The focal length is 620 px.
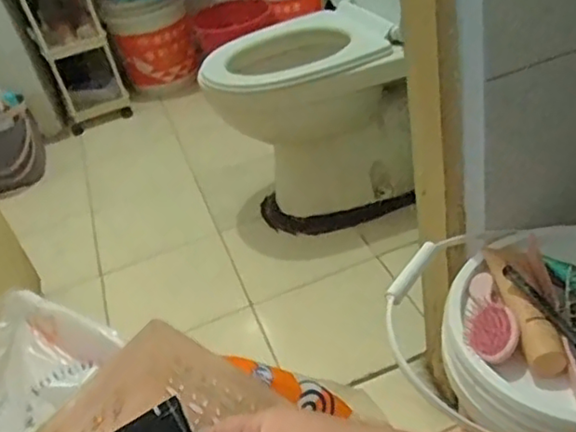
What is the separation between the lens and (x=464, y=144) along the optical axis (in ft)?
2.42

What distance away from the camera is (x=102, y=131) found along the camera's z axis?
7.144 feet

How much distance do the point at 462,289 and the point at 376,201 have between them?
82.6 cm

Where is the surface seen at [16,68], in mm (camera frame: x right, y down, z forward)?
(-910, -496, 2147)

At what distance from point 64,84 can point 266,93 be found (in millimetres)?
1107

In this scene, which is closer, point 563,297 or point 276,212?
point 563,297

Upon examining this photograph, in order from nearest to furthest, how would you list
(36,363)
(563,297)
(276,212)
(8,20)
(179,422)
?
(179,422)
(563,297)
(36,363)
(276,212)
(8,20)

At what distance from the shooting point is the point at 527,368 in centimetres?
60.7

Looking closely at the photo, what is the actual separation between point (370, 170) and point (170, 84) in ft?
3.96

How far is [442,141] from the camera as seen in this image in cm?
74.0

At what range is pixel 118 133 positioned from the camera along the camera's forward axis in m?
2.13

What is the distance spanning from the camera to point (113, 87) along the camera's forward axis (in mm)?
2310

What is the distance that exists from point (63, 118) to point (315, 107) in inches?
47.28

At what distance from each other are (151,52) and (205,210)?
3.226 ft

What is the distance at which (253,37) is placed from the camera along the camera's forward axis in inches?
54.80

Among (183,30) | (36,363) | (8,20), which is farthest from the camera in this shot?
(183,30)

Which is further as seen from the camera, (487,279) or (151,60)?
(151,60)

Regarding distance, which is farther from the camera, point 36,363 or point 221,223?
point 221,223

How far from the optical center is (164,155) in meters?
1.99

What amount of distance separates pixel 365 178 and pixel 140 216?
674 mm

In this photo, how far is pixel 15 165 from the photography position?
6.609 ft

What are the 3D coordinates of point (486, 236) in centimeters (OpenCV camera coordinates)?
(25.5, 2.7, 78.0)

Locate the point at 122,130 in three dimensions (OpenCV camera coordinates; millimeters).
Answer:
(-561, -290, 2146)
